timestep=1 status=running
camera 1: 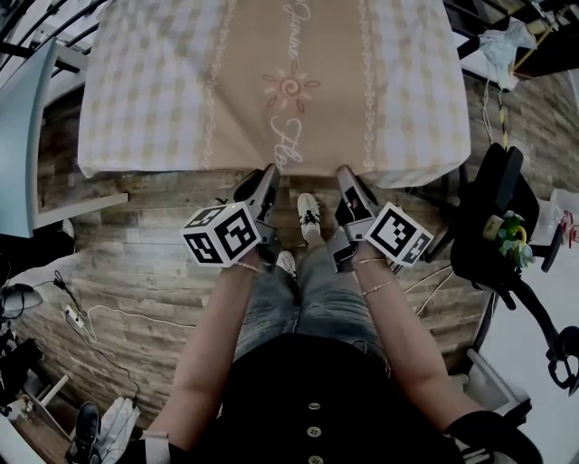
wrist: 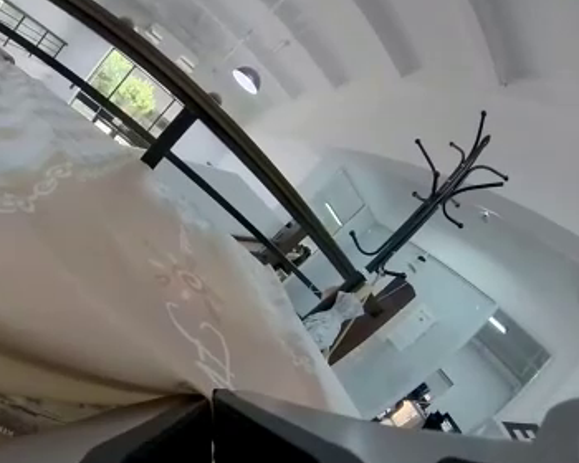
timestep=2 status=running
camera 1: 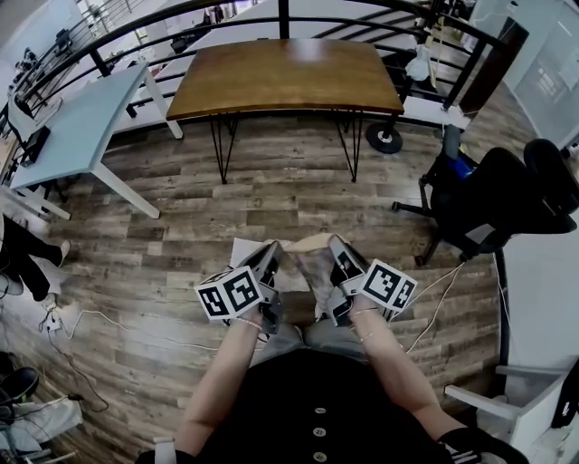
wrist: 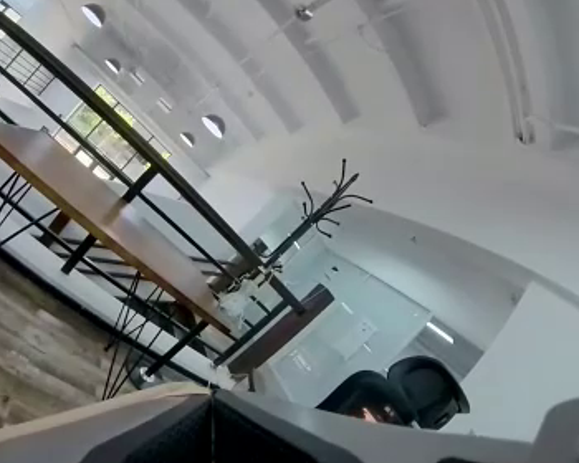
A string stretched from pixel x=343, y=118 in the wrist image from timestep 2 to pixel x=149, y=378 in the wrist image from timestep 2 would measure 14.6 feet.
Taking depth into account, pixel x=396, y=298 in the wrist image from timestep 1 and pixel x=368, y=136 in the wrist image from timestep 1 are 7.0 feet apart.
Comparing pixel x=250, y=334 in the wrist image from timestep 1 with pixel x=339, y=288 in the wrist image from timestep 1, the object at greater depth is pixel x=339, y=288 in the wrist image from timestep 1.
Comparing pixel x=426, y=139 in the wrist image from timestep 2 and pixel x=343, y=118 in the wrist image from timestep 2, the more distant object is pixel x=343, y=118 in the wrist image from timestep 2.
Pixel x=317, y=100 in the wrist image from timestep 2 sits 13.6 feet from the camera.
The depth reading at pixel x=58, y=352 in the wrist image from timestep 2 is 2.3 feet.
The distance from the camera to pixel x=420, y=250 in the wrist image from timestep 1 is 13.2 feet.
